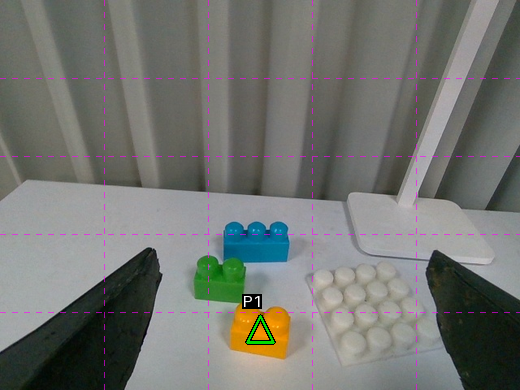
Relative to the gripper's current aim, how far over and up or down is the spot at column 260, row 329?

Left: 9 mm, down: 233 mm

